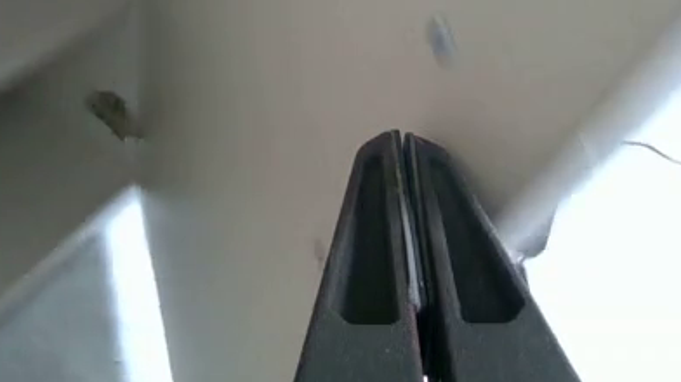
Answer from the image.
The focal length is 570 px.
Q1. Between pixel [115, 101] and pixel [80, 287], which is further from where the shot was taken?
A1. pixel [80, 287]

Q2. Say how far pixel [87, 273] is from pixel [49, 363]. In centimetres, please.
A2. 12.3

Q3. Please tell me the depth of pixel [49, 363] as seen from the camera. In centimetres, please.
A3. 68.7

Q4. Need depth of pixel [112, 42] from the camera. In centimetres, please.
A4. 56.1

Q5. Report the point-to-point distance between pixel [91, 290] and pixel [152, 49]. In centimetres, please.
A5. 37.1

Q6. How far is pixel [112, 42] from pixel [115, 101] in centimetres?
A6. 7.6

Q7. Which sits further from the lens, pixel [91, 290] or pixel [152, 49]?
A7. pixel [91, 290]

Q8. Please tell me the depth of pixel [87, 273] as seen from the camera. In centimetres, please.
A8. 76.2

